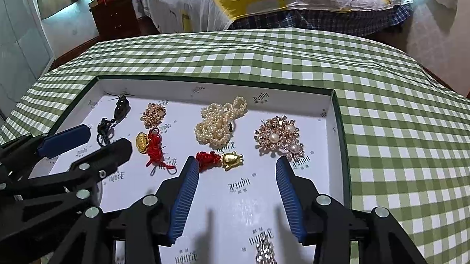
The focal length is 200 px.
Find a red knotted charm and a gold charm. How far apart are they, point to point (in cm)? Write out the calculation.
Red knotted charm: pixel (211, 160), depth ~ 17.4 cm
Gold charm: pixel (233, 160), depth ~ 17.7 cm
Difference across the image ~ 1.9 cm
Depth difference = 17.7 - 17.4 = 0.3 cm
Distance = sqrt(difference across the image**2 + depth difference**2) = sqrt(1.9**2 + 0.3**2) = 1.9 cm
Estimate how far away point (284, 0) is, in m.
0.506
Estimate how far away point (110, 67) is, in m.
0.340
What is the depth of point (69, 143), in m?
0.134
